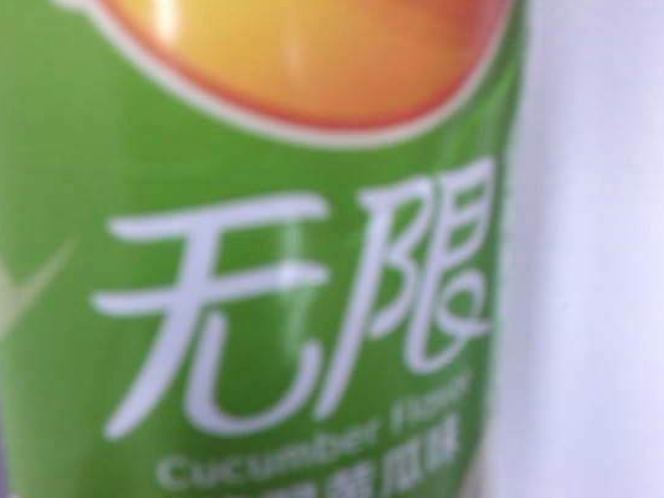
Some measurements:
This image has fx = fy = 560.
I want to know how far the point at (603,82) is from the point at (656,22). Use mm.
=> roughly 37 mm
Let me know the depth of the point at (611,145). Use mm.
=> The point at (611,145) sits about 272 mm away.
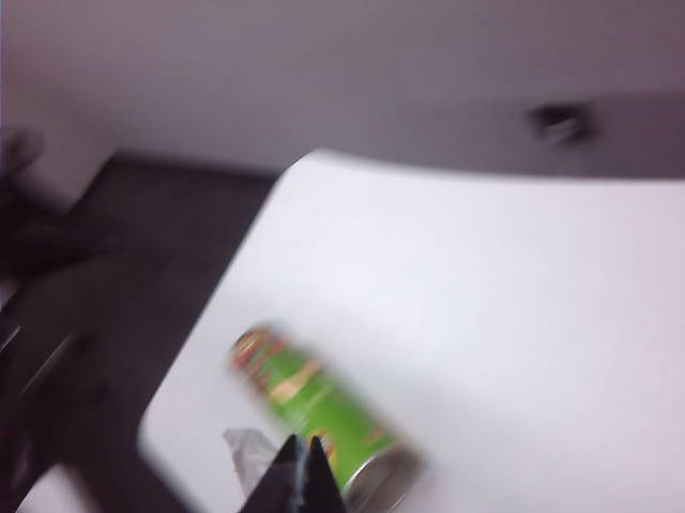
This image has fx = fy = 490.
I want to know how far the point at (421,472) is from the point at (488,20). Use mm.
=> roughly 607 mm
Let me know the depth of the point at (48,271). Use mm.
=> The point at (48,271) sits about 373 mm away.
